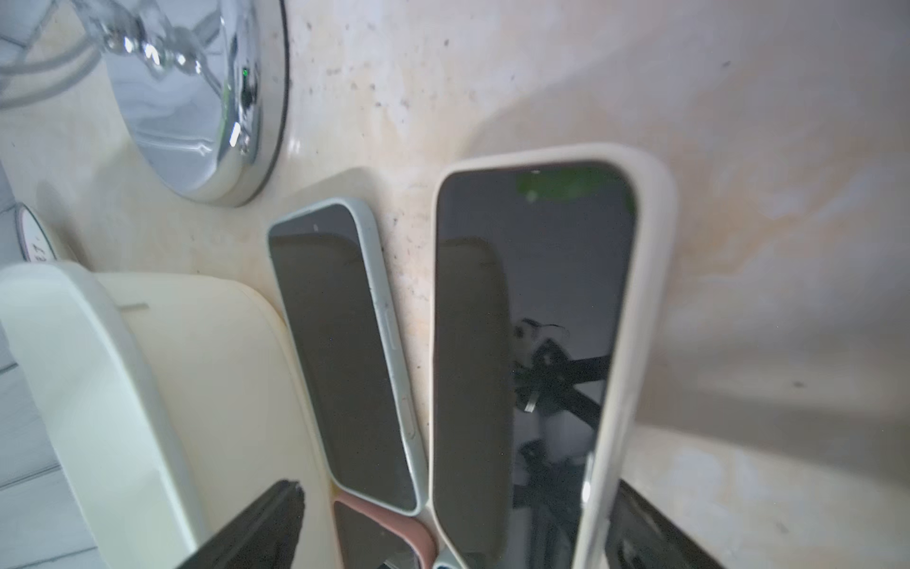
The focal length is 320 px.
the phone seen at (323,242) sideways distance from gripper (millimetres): left by 61
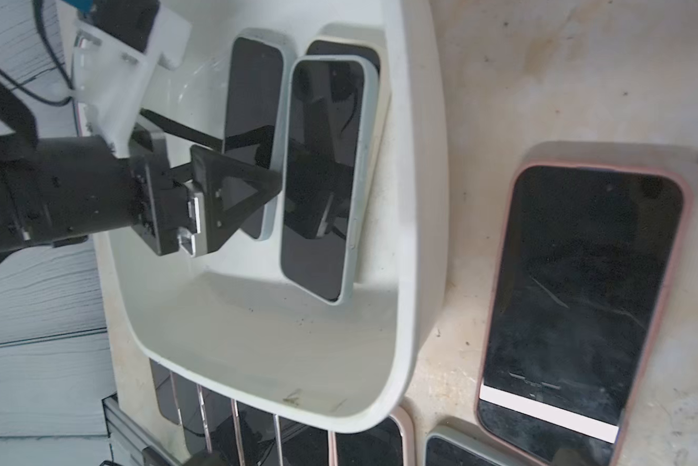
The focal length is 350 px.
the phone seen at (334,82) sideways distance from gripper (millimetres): left by 37
